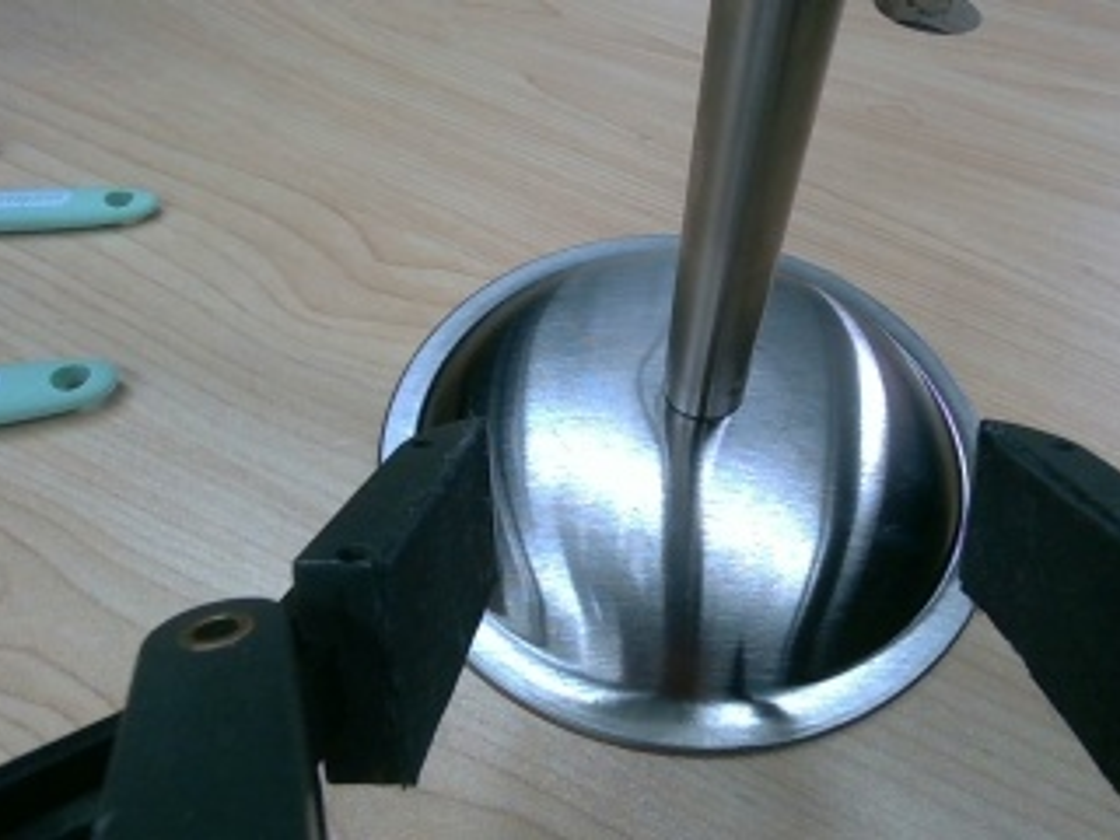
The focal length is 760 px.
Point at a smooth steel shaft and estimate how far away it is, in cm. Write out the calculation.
Position in the image: (740, 166)
Edge pixels: (688, 193), (788, 213)
Size in pixels = sqrt((788 - 688)^2 + (213 - 193)^2) = 102 px
Actual size: about 1.7 cm
Depth = focal length * actual size / size in pixels = 760 * 1.7 / 102 = 12.7 cm
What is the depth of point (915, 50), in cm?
31.9
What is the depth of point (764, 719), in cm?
14.4
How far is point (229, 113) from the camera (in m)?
0.26
